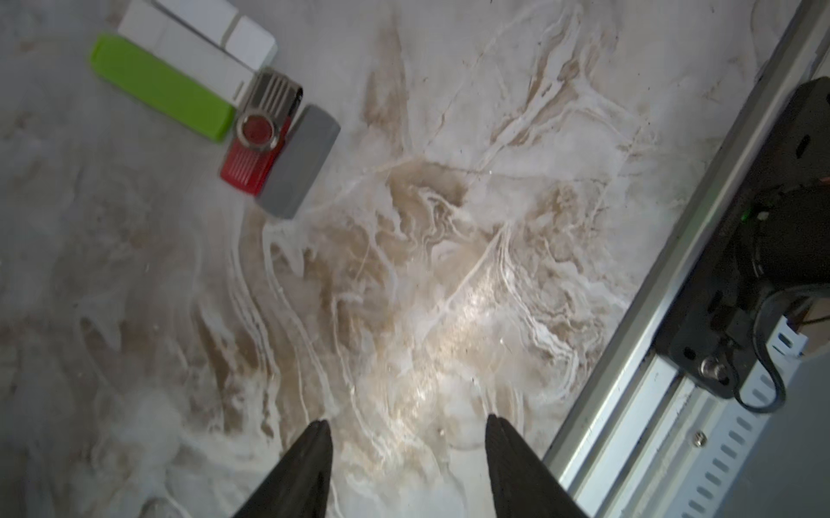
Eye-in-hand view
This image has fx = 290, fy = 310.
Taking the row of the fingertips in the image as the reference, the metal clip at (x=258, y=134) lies above it.
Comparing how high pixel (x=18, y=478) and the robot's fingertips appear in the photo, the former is lower.
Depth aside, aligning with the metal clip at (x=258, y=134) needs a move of 69 mm to the left and 78 mm up.
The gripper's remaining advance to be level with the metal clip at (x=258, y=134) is 81 mm.
